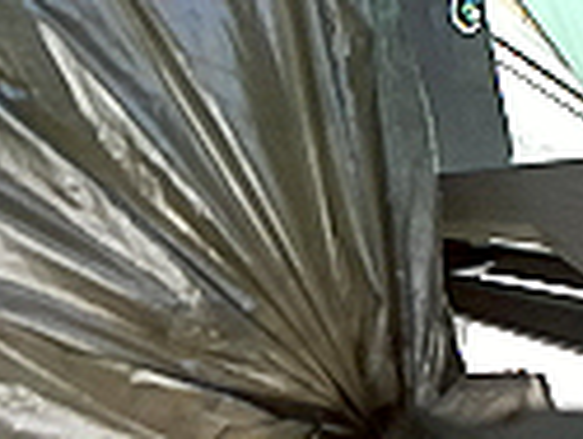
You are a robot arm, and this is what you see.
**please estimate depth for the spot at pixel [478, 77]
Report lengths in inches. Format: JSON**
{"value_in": 23.3}

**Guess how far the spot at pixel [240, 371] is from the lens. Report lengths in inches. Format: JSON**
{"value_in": 5.2}

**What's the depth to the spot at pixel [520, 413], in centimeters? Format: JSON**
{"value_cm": 13.2}

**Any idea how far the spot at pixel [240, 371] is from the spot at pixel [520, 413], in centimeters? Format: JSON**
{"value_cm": 8.7}

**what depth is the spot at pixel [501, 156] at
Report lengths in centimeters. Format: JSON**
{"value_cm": 60.5}

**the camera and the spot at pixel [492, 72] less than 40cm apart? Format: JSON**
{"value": false}

